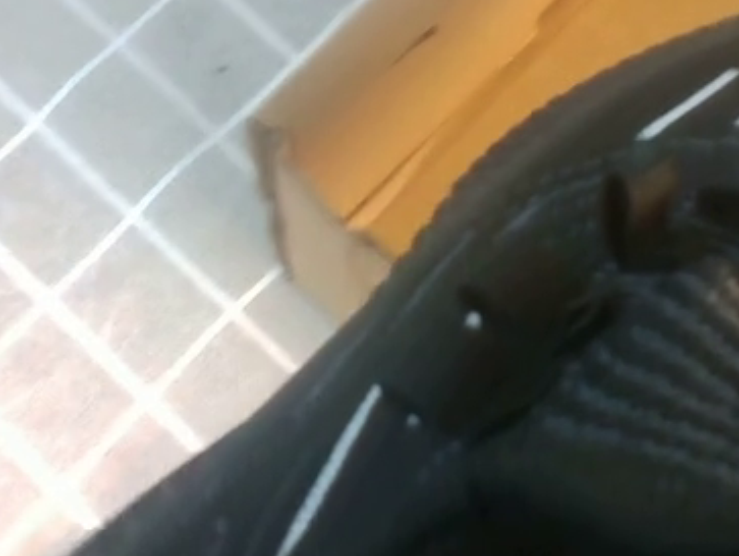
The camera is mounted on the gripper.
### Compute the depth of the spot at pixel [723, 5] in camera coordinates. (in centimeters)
roughly 42.8 cm

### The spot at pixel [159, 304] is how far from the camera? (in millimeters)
roughly 404 mm

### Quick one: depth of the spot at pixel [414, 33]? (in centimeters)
roughly 30.5 cm

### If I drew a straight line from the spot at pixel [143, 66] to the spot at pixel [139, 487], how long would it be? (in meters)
roughly 0.145 m

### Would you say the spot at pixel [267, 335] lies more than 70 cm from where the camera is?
no

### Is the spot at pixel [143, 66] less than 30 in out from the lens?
yes

